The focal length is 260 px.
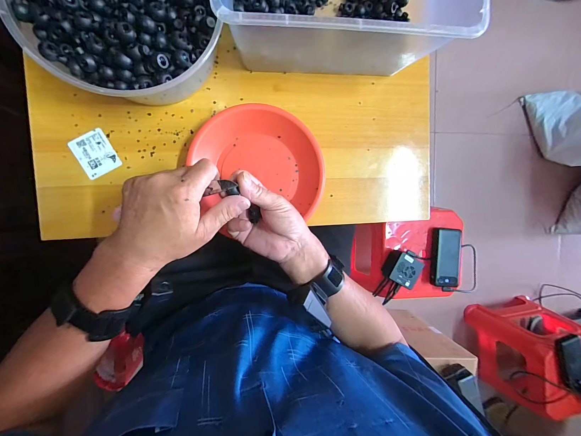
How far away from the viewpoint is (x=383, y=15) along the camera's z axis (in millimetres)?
392

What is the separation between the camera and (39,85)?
13.63 inches

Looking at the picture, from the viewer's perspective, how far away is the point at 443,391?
29.0cm

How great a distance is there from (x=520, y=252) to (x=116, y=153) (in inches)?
53.49

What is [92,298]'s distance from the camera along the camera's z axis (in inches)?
9.88

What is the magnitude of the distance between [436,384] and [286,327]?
18.9 cm

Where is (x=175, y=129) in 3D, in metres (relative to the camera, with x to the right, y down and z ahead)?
(-0.171, -0.131, 0.379)

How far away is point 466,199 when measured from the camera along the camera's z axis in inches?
46.67

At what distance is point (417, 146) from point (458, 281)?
1.471 feet

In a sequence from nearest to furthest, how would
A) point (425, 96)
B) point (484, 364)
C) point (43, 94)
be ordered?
point (43, 94) < point (425, 96) < point (484, 364)

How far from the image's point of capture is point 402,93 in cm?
42.1

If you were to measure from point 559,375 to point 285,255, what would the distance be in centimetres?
96.2

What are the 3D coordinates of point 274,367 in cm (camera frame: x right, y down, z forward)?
(-1.7, 16.4, 28.1)

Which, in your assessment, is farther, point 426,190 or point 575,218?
point 575,218

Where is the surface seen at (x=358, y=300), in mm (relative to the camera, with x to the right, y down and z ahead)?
(97, 117, 366)

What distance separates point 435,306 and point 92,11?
1247 mm

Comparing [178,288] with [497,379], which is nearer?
[178,288]

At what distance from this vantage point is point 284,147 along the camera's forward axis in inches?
15.75

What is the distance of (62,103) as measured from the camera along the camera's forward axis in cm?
35.4

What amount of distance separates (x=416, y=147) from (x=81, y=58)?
461mm

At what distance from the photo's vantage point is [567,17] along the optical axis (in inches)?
32.68

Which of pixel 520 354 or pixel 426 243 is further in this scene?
pixel 520 354

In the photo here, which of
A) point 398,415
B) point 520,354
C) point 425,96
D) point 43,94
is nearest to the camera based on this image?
point 398,415
